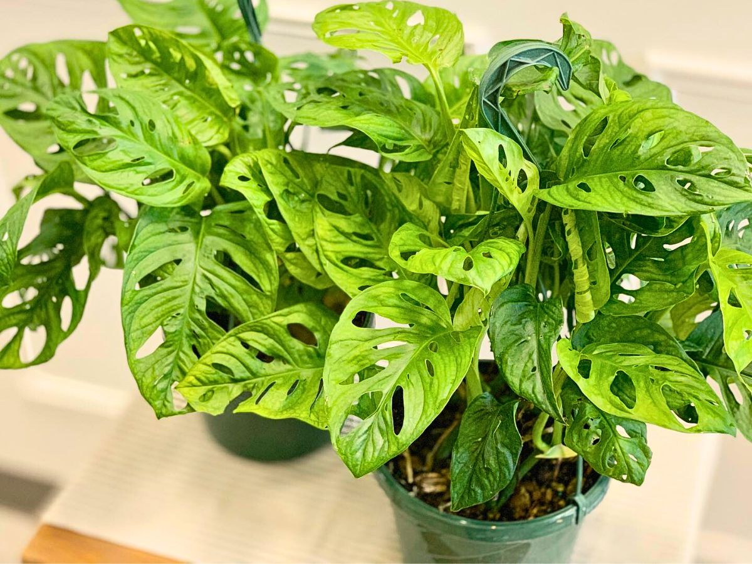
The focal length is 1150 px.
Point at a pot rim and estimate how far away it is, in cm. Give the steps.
Position in the image: (494, 526)
Edge pixels: (392, 501), (591, 510)
Span in pixels = sqrt((591 - 392)^2 + (510 - 501)^2) = 199 px
True span: about 14.0 cm
Distance from the camera = focal length * true span / span in pixels = 1150 * 14.0 / 199 = 80.9 cm
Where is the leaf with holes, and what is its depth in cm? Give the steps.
Position in the image: (191, 289)
Edge pixels: (138, 386), (237, 202)
Span in pixels = sqrt((237 - 138)^2 + (386 - 202)^2) = 209 px
True span: about 14.6 cm
Distance from the camera = focal length * true span / span in pixels = 1150 * 14.6 / 209 = 80.3 cm
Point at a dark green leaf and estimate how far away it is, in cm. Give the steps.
Position in the image: (484, 452)
Edge pixels: (467, 506), (497, 402)
Span in pixels = sqrt((497 - 467)^2 + (506 - 402)^2) = 108 px
True span: about 7.0 cm
Distance from the camera = focal length * true span / span in pixels = 1150 * 7.0 / 108 = 74.5 cm
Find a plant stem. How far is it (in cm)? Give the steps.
Position in the image: (537, 247)
Edge pixels: (527, 283), (546, 202)
Span in pixels = sqrt((546 - 527)^2 + (283 - 202)^2) = 83 px
True span: about 5.4 cm
Distance from the camera = focal length * true span / span in pixels = 1150 * 5.4 / 83 = 74.8 cm
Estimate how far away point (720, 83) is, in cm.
109.4
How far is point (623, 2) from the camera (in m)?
1.102
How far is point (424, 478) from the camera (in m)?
0.854
